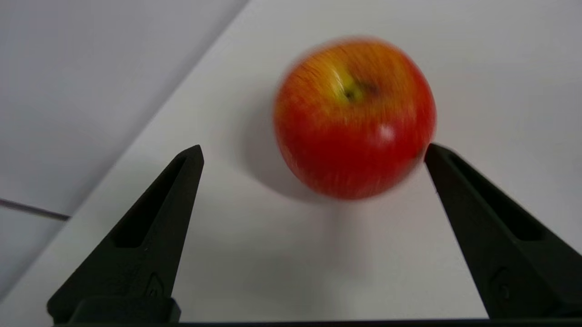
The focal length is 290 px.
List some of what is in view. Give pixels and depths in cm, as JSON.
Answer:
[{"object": "apple", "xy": [355, 118], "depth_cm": 13.4}]

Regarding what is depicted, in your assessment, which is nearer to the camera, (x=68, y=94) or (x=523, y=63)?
(x=523, y=63)

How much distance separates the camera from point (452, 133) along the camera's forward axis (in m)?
0.198

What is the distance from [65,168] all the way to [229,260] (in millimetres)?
168

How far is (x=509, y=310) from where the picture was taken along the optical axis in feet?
0.243

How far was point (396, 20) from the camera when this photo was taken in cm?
24.5

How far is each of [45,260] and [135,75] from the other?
0.167 meters

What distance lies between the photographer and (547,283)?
0.063 metres

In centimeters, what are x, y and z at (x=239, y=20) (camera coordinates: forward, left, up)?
(27.4, 5.2, 13.9)

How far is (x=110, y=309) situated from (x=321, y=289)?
133mm

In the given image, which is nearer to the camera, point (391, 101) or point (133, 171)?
point (391, 101)

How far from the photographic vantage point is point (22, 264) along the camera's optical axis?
0.205 m

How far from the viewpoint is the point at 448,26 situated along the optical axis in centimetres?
23.5

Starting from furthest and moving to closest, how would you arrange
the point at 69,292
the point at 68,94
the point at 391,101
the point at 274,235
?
the point at 68,94 → the point at 274,235 → the point at 391,101 → the point at 69,292

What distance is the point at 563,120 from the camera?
0.624 feet

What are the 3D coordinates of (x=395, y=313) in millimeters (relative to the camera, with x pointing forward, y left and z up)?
(161, -55, -81)

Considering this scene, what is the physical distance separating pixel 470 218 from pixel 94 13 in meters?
0.400

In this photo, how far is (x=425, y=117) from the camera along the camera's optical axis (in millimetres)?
138
